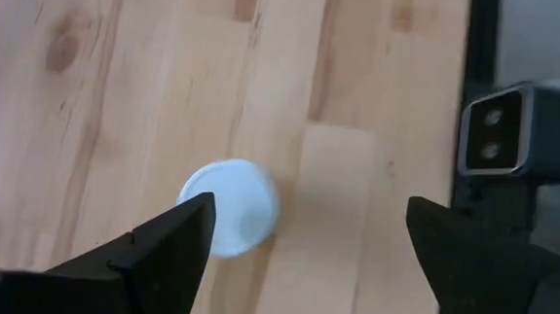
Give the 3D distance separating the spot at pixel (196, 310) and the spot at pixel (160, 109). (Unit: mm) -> 120 mm
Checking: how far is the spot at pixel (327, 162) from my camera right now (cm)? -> 19.2 cm
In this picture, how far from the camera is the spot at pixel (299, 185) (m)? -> 0.190 m
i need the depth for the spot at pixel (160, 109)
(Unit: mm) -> 193 mm
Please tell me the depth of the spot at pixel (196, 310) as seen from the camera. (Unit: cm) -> 18.1 cm
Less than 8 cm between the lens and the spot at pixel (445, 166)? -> nope
